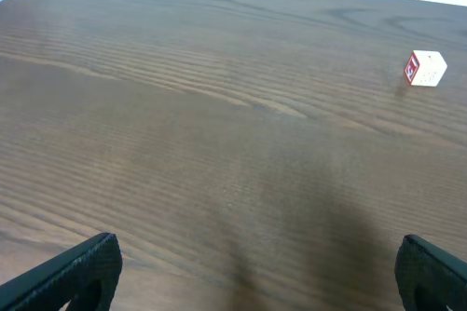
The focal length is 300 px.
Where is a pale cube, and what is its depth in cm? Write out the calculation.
Pixel: (425, 69)
Edges: (424, 85), (426, 50)
Span in pixels = sqrt((426 - 424)**2 + (85 - 50)**2) = 35 px
True span ~ 4.0 cm
Distance = focal length * true span / span in pixels = 300 * 4.0 / 35 = 34.3 cm
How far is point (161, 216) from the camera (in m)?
0.234
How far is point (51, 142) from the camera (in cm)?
28.0
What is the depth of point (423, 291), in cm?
8.1
